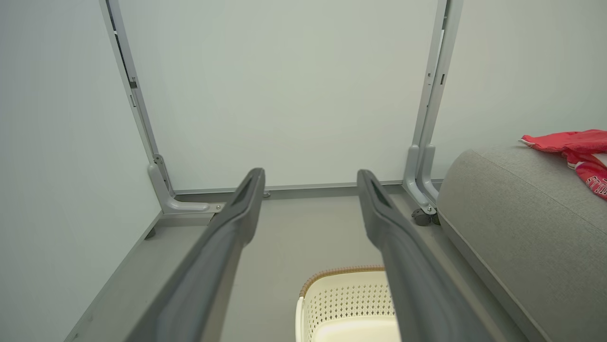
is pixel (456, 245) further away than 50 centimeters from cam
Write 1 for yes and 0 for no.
1
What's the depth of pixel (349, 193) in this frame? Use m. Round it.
1.01 meters.
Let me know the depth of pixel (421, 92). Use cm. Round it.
81 centimeters.
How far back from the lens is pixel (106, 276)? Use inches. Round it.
21 inches.
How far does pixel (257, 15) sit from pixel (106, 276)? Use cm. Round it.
80 centimeters.
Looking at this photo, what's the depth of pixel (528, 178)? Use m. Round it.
0.48 meters.
